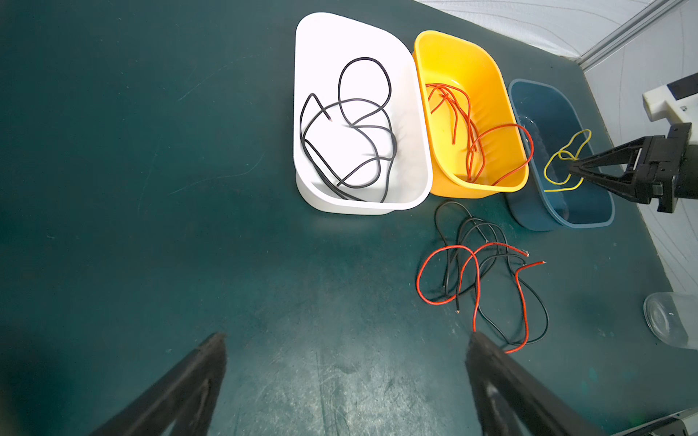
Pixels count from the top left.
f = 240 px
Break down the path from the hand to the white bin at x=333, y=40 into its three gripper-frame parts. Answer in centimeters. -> 1.1cm left; 13.4cm up; 33.6cm forward
